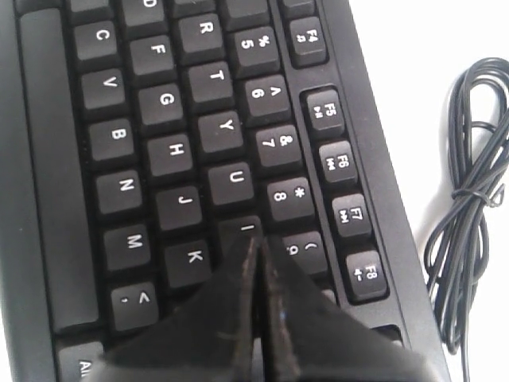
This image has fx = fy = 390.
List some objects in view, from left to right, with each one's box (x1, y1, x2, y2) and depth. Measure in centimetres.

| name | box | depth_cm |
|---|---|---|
| black keyboard | [0, 0, 447, 382] | 14.1 |
| coiled black cable | [424, 58, 509, 382] | 14.3 |

